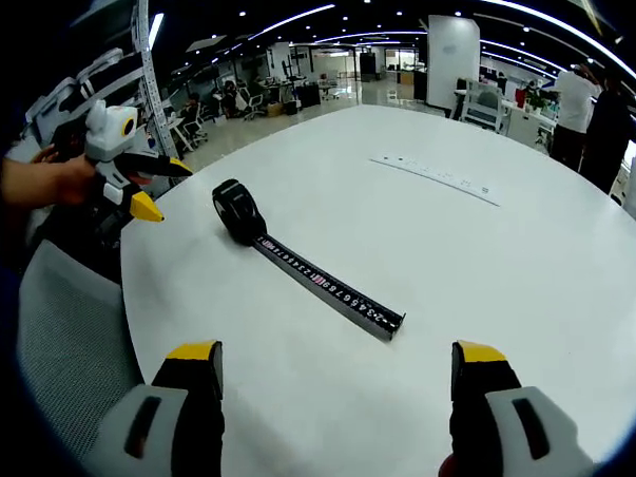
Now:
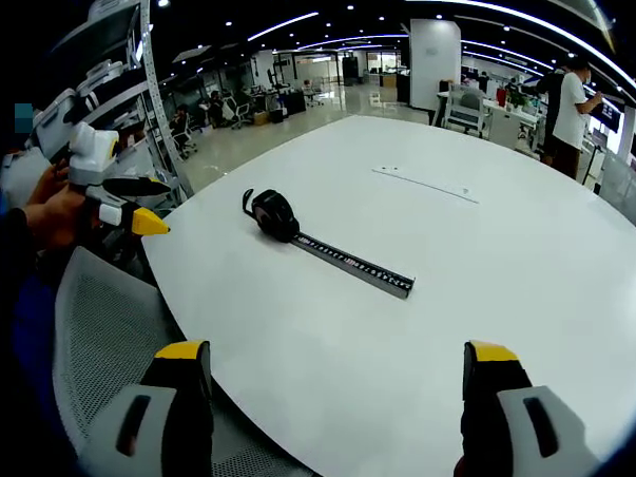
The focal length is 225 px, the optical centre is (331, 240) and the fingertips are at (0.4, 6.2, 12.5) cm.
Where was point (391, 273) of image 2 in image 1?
[372, 303]
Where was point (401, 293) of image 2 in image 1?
[384, 333]
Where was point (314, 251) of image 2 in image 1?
[278, 260]
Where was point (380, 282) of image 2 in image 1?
[355, 314]
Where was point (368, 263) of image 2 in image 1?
[342, 284]
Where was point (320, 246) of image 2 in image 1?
[285, 254]
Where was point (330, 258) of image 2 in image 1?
[295, 271]
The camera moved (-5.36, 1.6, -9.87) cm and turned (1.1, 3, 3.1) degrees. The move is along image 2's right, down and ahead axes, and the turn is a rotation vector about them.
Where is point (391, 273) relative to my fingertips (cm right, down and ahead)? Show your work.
Same point in image 1: (372, 303)
Lens distortion: small
Without the rotation = (372, 303) rotated by (-1.1, -3, -3.1) degrees = (364, 305)
Shift in y = 305 - 273 = 32 px
Pixels from centre = 305 - 240 = 65 px
Depth = (focal length × move down - pixels from centre × move ahead) / shift = (225 × 1.6 - 65 × (-9.87)) / 32 = (360 - (-641.55)) / 32 = 1001.55 / 32 = 31.3 cm
Right of the camera ≈ 8.7 cm
Down from the camera ≈ 4.8 cm
Offset = (right, down, depth) - fingertips = (8.7, 4.8, 31.3) - (0.4, 6.2, 12.5) = (8.3, -1.4, 18.8) cm
Between the fingers? no
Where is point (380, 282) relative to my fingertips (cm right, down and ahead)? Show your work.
Same point in image 1: (355, 314)
Lens distortion: small
Without the rotation = (355, 314) rotated by (-1.1, -3, -3.1) degrees = (347, 317)
Shift in y = 317 - 282 = 35 px
Pixels from centre = 317 - 240 = 77 px
Depth = (focal length × move down - pixels from centre × move ahead) / shift = (225 × 1.6 - 77 × (-9.87)) / 35 = (360 - (-759.99)) / 35 = 1119.99 / 35 = 32.0 cm
Right of the camera ≈ 7.2 cm
Down from the camera ≈ 6.2 cm
Offset = (right, down, depth) - fingertips = (7.2, 6.2, 32.0) - (0.4, 6.2, 12.5) = (6.8, 0.0, 19.5) cm
Between the fingers? no
